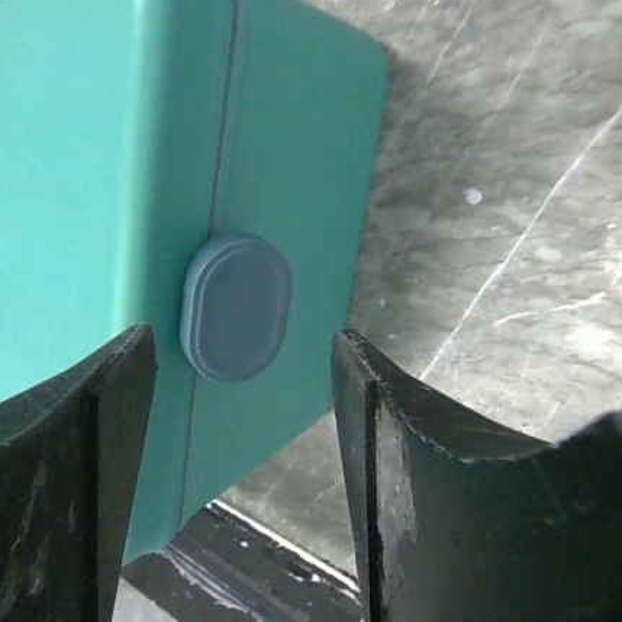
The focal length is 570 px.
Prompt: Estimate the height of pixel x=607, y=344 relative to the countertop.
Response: It's 0.0 inches up.

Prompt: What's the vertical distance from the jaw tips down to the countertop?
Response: The tips are 5.8 inches up.

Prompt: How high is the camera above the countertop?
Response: It's 10.4 inches up.

